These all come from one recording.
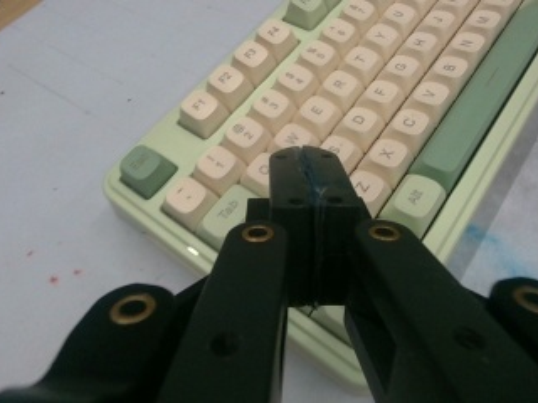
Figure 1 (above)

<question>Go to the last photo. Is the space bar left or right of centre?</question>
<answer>right</answer>
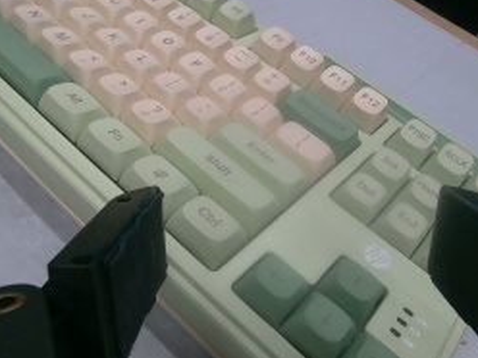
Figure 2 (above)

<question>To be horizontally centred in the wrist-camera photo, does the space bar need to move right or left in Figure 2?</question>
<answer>right</answer>
